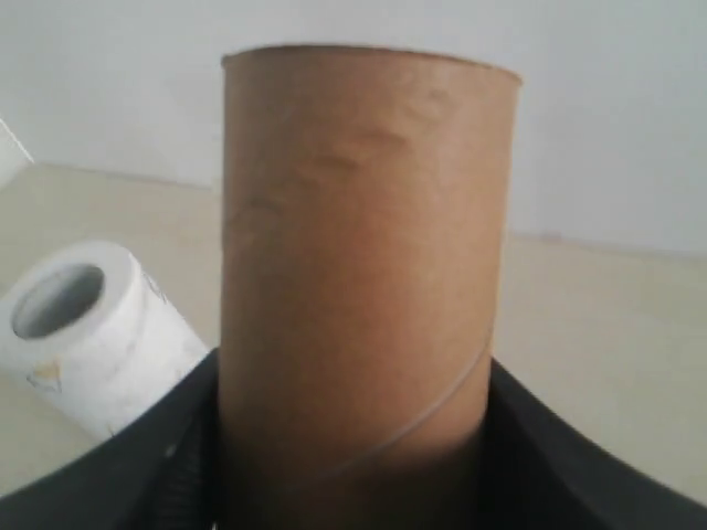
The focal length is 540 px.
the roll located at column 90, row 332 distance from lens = 257 mm
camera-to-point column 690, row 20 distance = 349 mm
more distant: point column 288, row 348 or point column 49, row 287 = point column 49, row 287
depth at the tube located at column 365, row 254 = 73 mm
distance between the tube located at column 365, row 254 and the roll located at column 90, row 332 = 225 mm
